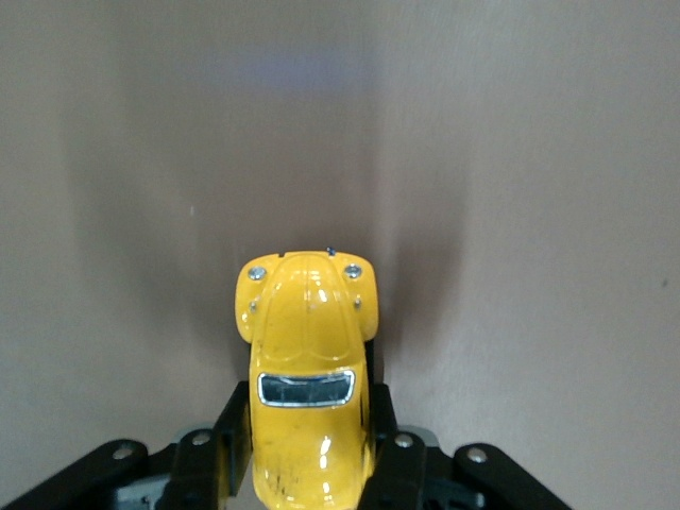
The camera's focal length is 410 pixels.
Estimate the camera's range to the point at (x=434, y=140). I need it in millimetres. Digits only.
134
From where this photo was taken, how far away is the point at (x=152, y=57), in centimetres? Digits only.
13.4
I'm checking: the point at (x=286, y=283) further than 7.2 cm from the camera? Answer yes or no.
Yes.
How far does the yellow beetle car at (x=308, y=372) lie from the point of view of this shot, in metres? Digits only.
0.127
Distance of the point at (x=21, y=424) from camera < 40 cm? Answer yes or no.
Yes.
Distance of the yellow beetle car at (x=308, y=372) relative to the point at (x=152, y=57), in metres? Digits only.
0.114
